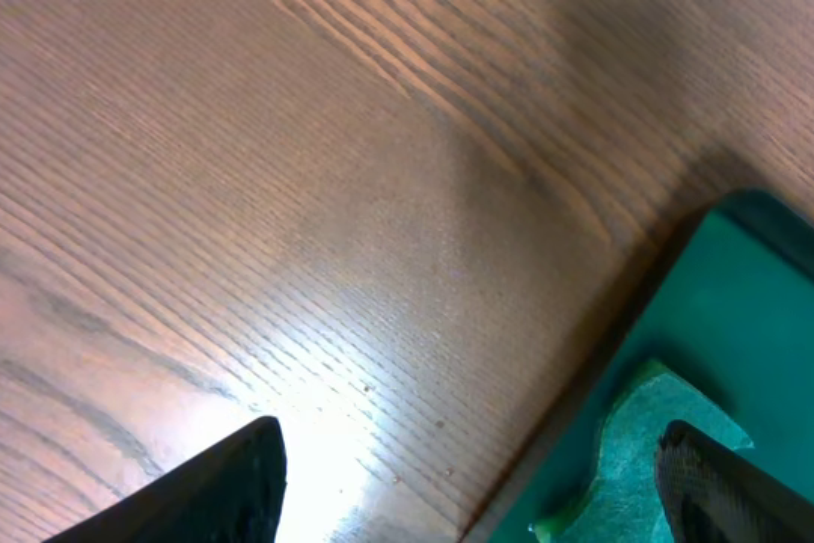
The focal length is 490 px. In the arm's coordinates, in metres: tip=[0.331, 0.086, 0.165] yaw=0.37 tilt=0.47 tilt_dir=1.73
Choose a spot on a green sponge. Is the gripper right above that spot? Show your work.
Green sponge: pixel (614, 515)
Spot straight below the gripper: (435, 333)
Gap right in the image ≈ 0.091 m
Gap up in the image ≈ -0.091 m
Image right, in the arm's axes = (cos(yaw), sin(yaw)) = (cos(0.37), sin(0.37)) = (0.932, 0.362)
Image up, in the arm's axes = (-sin(yaw), cos(yaw)) = (-0.362, 0.932)
Move = gap right × image right + gap up × image up = 0.091 × (0.932, 0.362) + (-0.091) × (-0.362, 0.932) = (0.118, -0.052) m
Goal = tip + move = (0.331, 0.086) + (0.118, -0.052) = (0.449, 0.034) m
Length of the move = √(0.118² + (-0.052)²) = 0.129 m
Lined up (within 0.02 m)? 0.129 ≥ 0.02, so no
